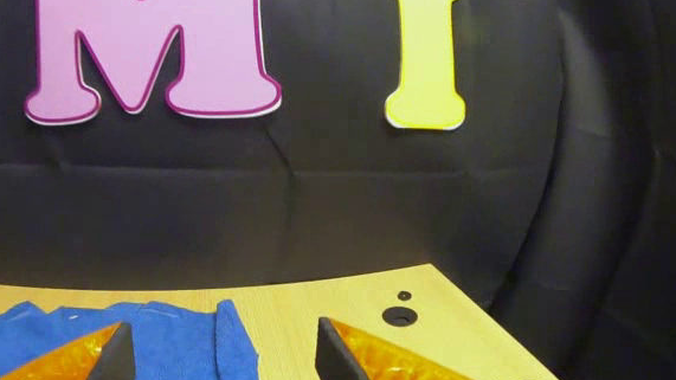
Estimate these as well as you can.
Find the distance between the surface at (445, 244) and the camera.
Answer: 736 mm
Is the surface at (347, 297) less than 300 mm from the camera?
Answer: no
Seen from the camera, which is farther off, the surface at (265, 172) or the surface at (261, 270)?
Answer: the surface at (261, 270)
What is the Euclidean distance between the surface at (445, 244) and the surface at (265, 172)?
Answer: 408 mm
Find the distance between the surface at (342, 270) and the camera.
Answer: 675 mm
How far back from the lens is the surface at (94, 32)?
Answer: 371 mm
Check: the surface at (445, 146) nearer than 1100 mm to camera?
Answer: yes
